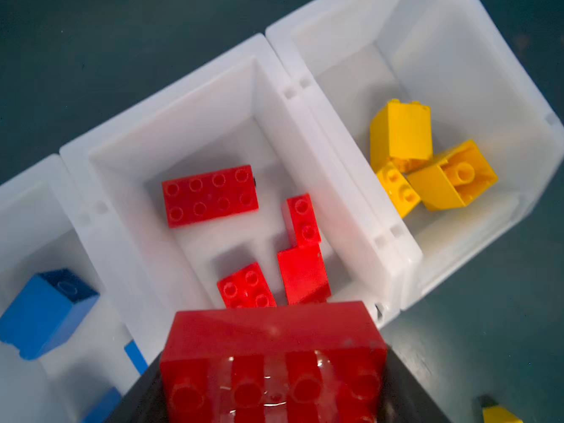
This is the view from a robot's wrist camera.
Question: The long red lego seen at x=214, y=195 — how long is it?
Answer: 0.063 meters

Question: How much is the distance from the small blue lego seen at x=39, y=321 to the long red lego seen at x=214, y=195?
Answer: 0.127 meters

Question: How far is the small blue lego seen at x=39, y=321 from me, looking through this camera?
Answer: 0.173 meters

